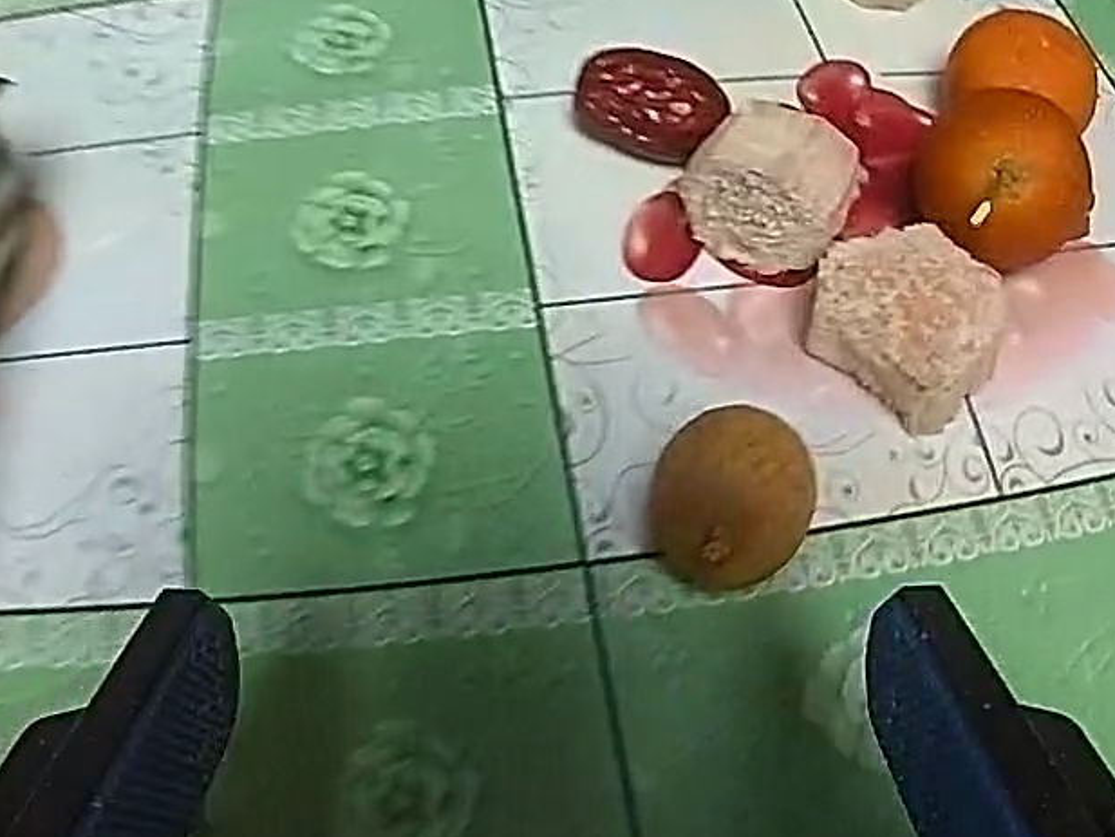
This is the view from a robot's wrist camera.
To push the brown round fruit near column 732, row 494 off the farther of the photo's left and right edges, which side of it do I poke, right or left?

right

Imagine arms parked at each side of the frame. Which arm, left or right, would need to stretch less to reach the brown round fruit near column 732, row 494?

right

